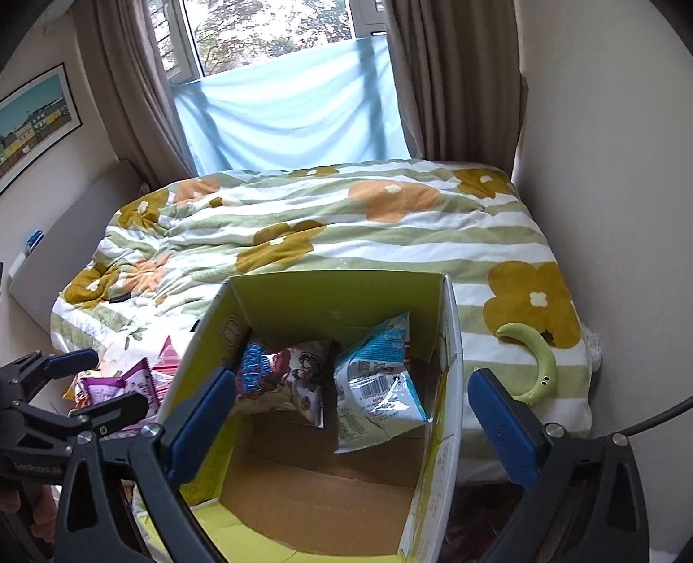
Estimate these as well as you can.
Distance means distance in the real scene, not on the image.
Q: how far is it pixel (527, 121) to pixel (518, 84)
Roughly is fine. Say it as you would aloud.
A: sixteen centimetres
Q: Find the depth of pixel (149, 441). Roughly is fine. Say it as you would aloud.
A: six centimetres
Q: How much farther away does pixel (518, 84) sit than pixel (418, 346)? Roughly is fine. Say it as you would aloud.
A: forty centimetres
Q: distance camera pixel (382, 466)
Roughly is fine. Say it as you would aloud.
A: twenty-five centimetres
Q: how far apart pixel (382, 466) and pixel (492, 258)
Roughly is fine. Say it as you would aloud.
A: sixty centimetres
